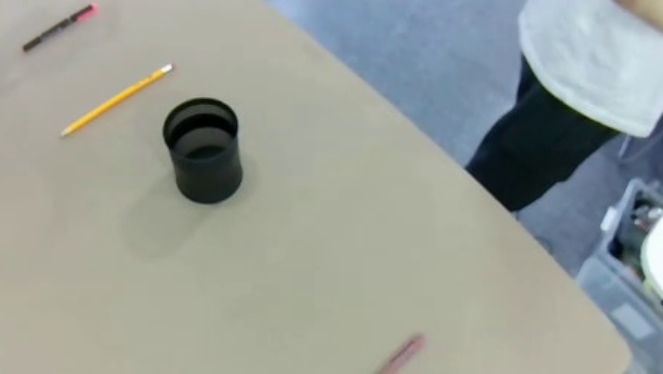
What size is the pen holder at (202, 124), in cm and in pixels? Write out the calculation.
True span ≈ 11.9 cm
Edge pixels: (198, 99), (205, 202)
Span in the image = √((205 - 198)² + (202 - 99)²) = 103 px
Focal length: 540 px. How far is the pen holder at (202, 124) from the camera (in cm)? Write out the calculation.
Distance from the camera = focal length · true span / span in the image = 540 · 11.9 / 103 = 62.4 cm
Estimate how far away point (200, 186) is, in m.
0.603
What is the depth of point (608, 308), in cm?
147.5
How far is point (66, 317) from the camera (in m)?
0.591
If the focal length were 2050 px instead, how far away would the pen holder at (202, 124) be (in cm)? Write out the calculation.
Distance from the camera = focal length · true span / span in the image = 2050 · 11.9 / 103 = 236.8 cm
